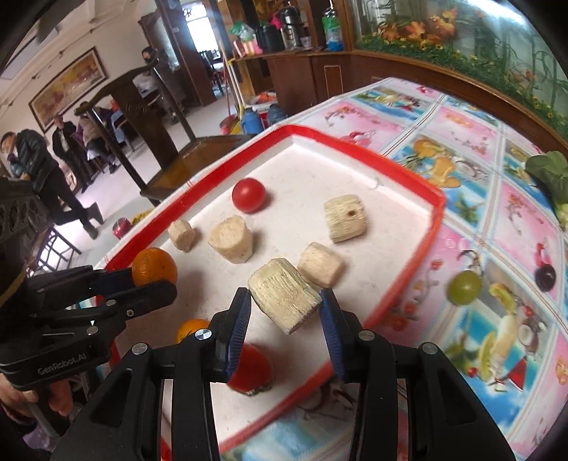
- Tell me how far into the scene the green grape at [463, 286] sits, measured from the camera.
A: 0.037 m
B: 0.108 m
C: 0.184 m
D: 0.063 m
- B
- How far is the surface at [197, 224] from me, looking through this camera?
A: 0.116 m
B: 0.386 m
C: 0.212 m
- C
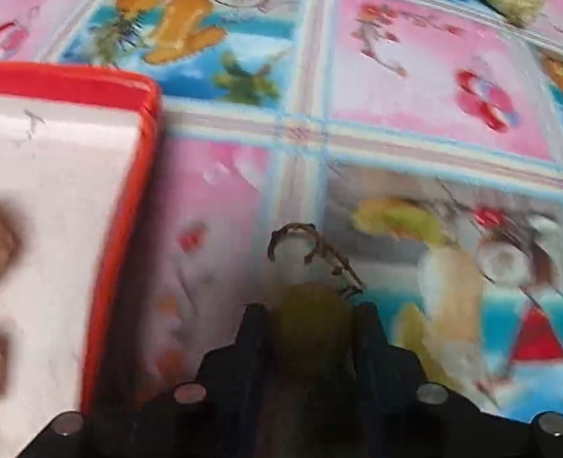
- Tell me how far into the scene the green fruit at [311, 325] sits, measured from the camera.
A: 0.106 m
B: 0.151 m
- A
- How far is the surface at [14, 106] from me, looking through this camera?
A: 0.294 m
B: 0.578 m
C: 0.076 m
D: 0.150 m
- D
